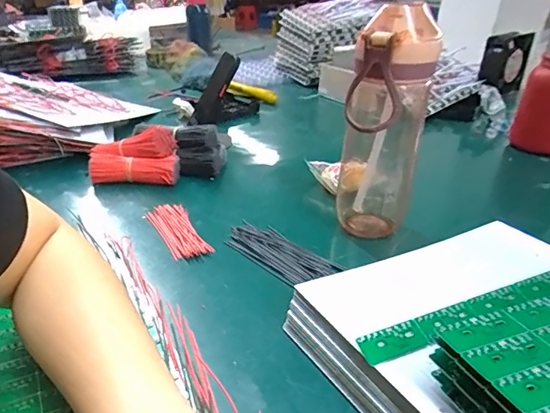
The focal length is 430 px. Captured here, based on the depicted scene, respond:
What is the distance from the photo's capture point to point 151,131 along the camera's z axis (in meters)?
0.603

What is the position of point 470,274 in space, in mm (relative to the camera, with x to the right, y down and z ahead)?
(166, 60, 385)

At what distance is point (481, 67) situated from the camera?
3.300 ft

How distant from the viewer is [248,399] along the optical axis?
0.280m

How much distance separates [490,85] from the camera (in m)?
0.925

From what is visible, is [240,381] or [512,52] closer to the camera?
[240,381]

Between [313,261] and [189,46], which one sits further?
[189,46]

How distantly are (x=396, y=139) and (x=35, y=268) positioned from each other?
0.333 m

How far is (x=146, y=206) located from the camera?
53.5 cm

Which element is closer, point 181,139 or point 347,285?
point 347,285

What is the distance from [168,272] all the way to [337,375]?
0.201m

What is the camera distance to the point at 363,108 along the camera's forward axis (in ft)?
1.476

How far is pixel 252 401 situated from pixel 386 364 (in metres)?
0.091

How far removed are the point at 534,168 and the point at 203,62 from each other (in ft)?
2.467

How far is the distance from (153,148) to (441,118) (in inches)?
22.27

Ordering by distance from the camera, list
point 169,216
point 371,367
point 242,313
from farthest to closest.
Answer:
point 169,216
point 242,313
point 371,367

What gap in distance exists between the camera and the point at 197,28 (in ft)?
4.870

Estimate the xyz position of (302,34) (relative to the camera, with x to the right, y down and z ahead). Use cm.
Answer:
(5.9, -40.5, 111.6)

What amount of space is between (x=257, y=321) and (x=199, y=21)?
135.3 cm

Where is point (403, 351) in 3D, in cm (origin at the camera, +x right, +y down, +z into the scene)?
(8.1, 9.4, 27.8)

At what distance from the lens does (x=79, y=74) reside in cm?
117.4

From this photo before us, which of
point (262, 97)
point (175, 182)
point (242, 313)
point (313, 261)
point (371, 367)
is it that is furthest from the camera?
point (262, 97)

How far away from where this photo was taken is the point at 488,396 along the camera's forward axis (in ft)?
0.699
